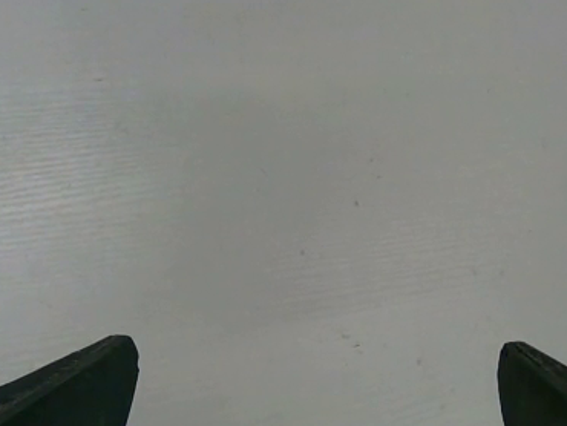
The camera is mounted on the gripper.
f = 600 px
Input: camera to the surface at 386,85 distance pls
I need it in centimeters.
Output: 33.0 cm
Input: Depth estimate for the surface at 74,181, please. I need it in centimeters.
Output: 27.9 cm
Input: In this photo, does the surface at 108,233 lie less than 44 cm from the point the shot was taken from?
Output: Yes
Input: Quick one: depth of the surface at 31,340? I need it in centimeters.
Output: 26.0 cm
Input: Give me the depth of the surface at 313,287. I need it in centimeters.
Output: 29.5 cm
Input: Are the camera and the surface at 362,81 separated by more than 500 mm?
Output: No
